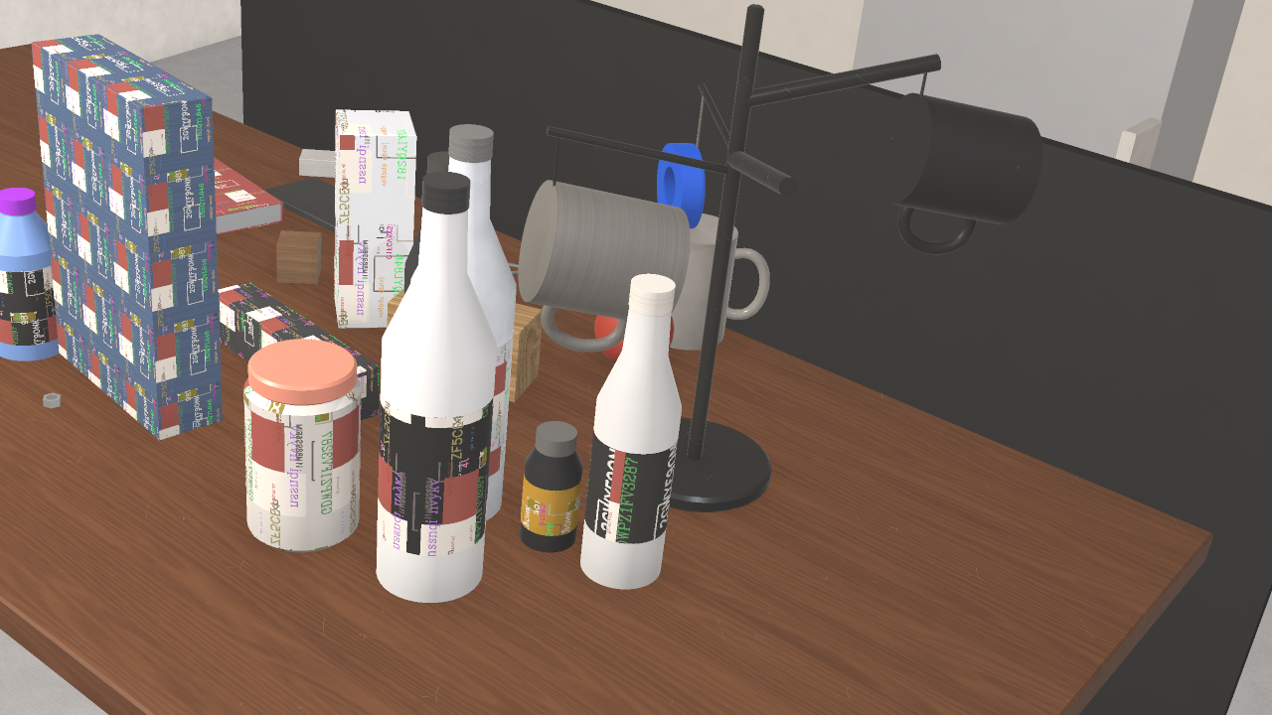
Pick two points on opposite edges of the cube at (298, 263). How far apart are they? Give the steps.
Physical span ≈ 5.1 cm
Edges: (298, 231), (298, 283)
Apparent span = 283 - 231 = 52 px
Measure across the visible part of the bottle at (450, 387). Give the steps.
Physical span ≈ 7.3 cm
Edges: (381, 385), (493, 389)
Apparent span = √((493 - 381)² + (389 - 385)²) = 112 px
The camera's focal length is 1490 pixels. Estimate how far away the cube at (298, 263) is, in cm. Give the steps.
Depth = focal length × physical span / apparent span = 1490 × 5.1 / 52 = 146.1 cm
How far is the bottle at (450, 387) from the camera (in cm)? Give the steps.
Depth = focal length × physical span / apparent span = 1490 × 7.3 / 112 = 97.1 cm
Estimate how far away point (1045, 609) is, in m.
1.107
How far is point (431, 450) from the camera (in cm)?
98.1
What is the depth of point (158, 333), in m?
1.147
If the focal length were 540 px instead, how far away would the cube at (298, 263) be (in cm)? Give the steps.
Depth = focal length × physical span / apparent span = 540 × 5.1 / 52 = 53.0 cm
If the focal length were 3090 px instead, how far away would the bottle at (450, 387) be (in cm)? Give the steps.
Depth = focal length × physical span / apparent span = 3090 × 7.3 / 112 = 201.4 cm
